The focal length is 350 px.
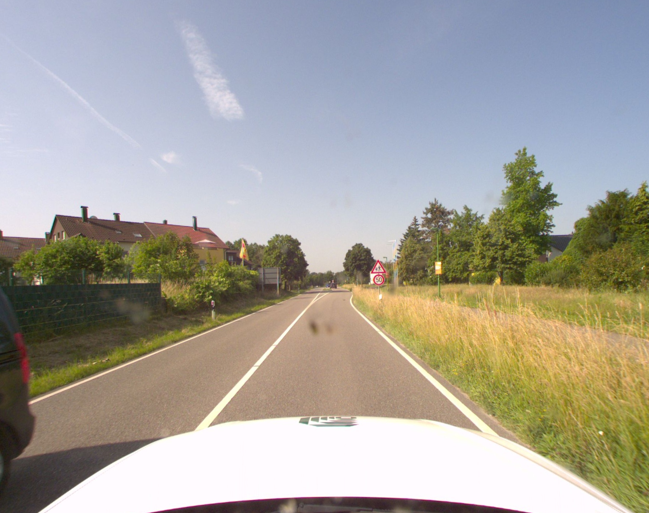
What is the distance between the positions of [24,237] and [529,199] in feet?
258

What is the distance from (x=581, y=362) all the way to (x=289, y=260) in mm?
61365

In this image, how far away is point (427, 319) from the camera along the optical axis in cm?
727

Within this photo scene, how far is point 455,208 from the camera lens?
54.3m

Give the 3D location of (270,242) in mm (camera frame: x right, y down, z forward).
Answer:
(-10088, -2420, 64790)

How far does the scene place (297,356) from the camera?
726 centimetres

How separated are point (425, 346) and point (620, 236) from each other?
35.5 meters

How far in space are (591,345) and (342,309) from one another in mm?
15825

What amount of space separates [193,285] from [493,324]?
17045 millimetres

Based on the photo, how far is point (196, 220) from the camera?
192ft

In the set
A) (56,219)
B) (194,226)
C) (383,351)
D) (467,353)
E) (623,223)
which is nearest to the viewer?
(467,353)

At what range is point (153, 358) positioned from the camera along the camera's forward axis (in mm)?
7863

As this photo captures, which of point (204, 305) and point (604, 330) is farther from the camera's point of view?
point (204, 305)

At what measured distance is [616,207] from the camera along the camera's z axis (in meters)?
32.1

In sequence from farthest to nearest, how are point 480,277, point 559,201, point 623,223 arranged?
point 559,201, point 480,277, point 623,223

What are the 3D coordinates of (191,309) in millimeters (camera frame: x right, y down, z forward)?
(-6879, 2692, 17757)

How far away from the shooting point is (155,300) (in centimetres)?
1553

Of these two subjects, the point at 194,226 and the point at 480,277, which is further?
the point at 194,226

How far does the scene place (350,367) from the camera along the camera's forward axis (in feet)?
20.2

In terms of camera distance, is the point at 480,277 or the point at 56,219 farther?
the point at 56,219

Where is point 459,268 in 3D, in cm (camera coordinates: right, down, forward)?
(1897, 182, 4976)

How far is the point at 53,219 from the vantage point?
44.9 m

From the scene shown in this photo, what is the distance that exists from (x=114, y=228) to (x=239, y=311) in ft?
117
